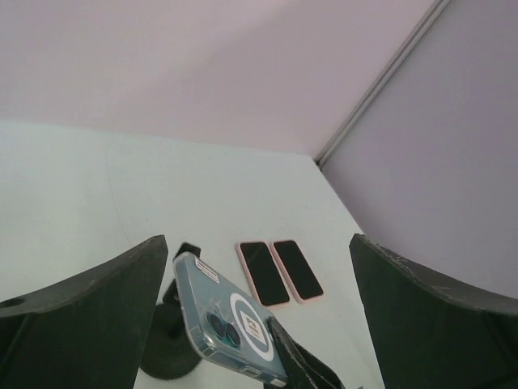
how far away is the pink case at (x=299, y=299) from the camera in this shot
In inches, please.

25.1 in

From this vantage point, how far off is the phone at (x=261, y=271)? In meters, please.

0.641 m

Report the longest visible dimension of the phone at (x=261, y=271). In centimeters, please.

14.4 cm

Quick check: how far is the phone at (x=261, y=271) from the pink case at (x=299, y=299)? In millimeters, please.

95 mm

